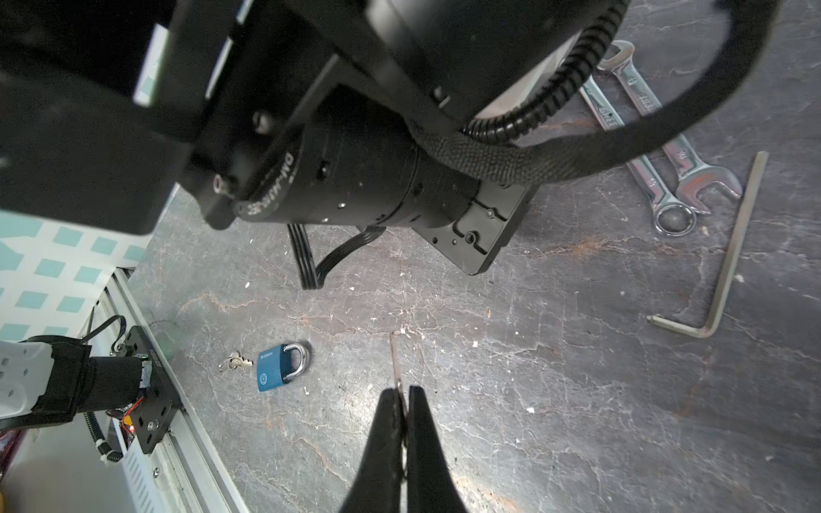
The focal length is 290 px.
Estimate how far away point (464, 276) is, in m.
0.243
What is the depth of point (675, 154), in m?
0.193
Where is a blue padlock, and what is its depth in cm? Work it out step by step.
Pixel: (275, 369)
Opposite edges: (275, 347), (287, 382)
Size in the image = √((287 - 275)² + (382 - 347)²) = 37 px
Real size ≈ 3.6 cm
Distance = focal length × real size / size in the image = 290 × 3.6 / 37 = 28.2 cm
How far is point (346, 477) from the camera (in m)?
0.239
